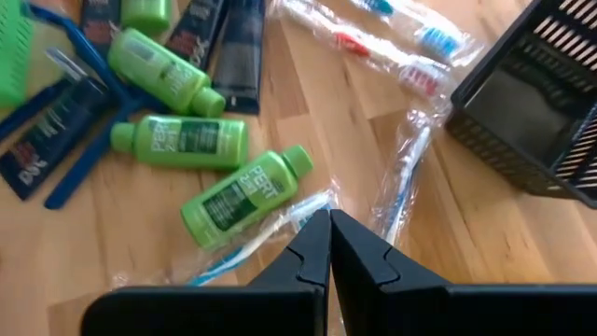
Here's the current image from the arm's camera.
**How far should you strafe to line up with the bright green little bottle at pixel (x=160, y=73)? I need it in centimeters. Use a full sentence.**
In the left-right direction, the bright green little bottle at pixel (x=160, y=73) is displaced from the claw by 12.2 cm left.

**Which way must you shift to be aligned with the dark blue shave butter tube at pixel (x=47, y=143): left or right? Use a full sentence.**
The side of the gripper that the dark blue shave butter tube at pixel (x=47, y=143) is on is the left.

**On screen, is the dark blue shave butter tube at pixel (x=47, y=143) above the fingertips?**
Yes.

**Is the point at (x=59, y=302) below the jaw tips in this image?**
Yes.

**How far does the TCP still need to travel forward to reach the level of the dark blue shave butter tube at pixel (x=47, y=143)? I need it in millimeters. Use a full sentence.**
The along-axis distance from the fingertips to the dark blue shave butter tube at pixel (x=47, y=143) works out to 121 mm.

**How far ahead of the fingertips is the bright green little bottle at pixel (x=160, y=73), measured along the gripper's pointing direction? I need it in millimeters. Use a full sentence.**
Measured along the approach axis, the fingertips are short of the bright green little bottle at pixel (x=160, y=73) by 146 mm.

